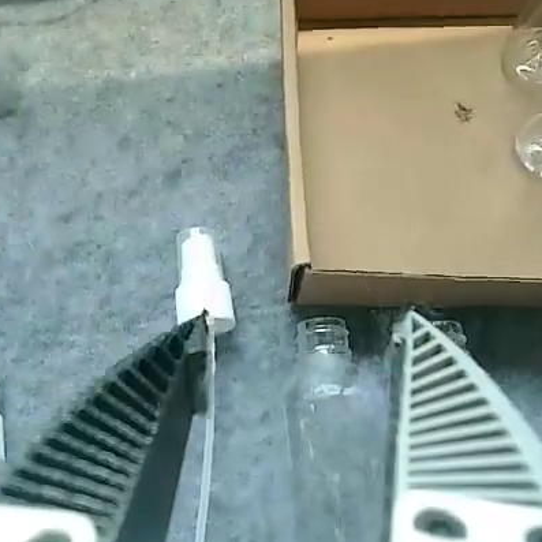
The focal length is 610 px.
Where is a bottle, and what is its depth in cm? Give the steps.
Pixel: (329, 425)
Edge pixels: (289, 446), (367, 444)
Size in the image = √((367 - 289)² + (446 - 444)²) = 78 px
Physical size ≈ 2.8 cm
Distance from the camera = focal length × physical size / size in the image = 610 × 2.8 / 78 = 21.9 cm
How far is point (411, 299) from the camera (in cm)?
23.2
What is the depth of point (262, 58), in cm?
30.0
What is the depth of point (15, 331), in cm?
25.1
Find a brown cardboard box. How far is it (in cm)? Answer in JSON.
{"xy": [414, 206], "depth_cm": 26.2}
